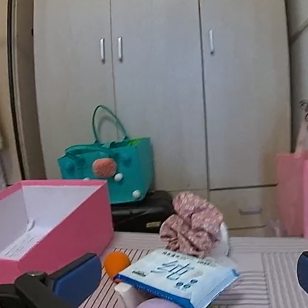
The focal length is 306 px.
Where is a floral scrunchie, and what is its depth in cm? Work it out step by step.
Position in the image: (192, 225)
Endpoints: (181, 252), (205, 199)
Apparent span = √((205 - 181)² + (252 - 199)²) = 58 px
Physical span ≈ 7.7 cm
Distance from the camera = focal length · physical span / apparent span = 306 · 7.7 / 58 = 40.6 cm
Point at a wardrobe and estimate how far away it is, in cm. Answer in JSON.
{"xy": [161, 47], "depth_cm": 108.8}
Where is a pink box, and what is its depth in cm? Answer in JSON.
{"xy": [39, 227], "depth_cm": 57.4}
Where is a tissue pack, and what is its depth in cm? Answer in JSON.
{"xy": [178, 278], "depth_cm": 33.1}
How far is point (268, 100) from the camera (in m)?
1.167
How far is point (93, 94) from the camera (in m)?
1.130
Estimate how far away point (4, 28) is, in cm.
109.7
